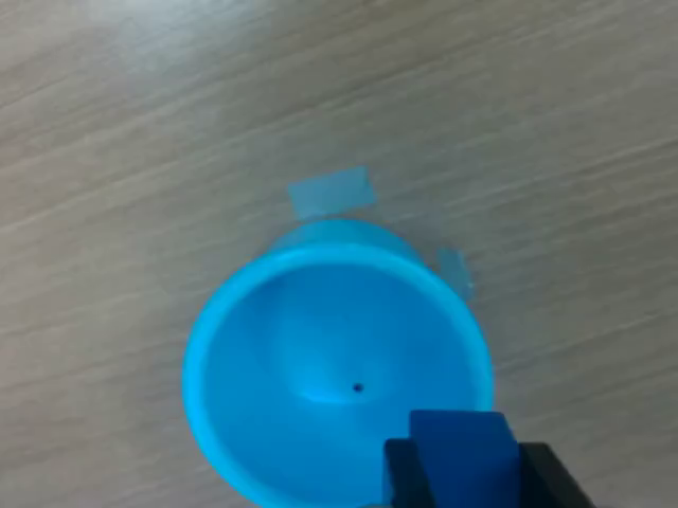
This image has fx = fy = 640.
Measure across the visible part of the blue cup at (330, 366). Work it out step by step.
Physical size: about 10.0 cm
Edges: (213, 466), (438, 276)
Size in the image = sqrt((438 - 213)^2 + (466 - 276)^2) = 294 px
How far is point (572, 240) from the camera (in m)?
0.268
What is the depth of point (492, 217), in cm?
26.6
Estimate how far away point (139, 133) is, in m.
0.262
